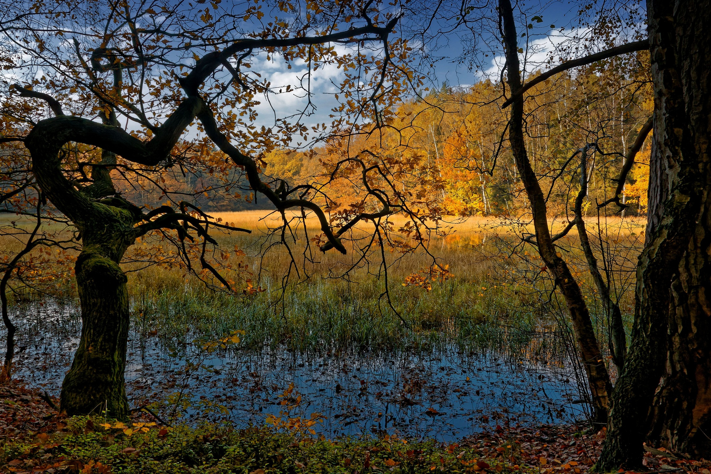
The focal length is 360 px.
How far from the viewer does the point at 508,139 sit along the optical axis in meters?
4.04

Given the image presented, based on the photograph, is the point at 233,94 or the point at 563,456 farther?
the point at 233,94

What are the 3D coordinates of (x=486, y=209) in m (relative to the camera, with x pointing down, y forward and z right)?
(-1.97, 25.56, 9.28)

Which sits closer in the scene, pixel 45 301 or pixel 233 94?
pixel 233 94

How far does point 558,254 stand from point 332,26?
3608mm

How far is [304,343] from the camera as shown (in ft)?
21.9

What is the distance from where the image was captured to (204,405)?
4.76 meters

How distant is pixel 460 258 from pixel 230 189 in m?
9.82

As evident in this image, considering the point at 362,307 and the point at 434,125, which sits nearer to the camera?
the point at 362,307

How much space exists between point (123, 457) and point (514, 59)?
15.9 ft

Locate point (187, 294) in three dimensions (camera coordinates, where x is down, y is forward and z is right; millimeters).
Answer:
(1452, 9109, -4234)

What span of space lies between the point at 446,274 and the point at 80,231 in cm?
477

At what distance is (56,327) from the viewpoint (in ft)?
24.4

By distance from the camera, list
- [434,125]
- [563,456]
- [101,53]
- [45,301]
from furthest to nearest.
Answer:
[434,125] → [45,301] → [101,53] → [563,456]

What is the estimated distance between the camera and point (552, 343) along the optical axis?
6359mm

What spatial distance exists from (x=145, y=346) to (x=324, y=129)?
17.7ft

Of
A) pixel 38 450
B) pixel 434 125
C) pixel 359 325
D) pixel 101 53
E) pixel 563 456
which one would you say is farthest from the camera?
pixel 434 125

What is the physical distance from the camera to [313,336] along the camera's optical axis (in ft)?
22.2

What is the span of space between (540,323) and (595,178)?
48.4 ft

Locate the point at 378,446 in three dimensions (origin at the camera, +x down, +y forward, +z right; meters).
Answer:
(1.88, 3.26, 0.21)

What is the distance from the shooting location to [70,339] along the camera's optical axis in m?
6.98

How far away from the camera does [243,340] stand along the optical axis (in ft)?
22.3

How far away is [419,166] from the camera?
5344mm
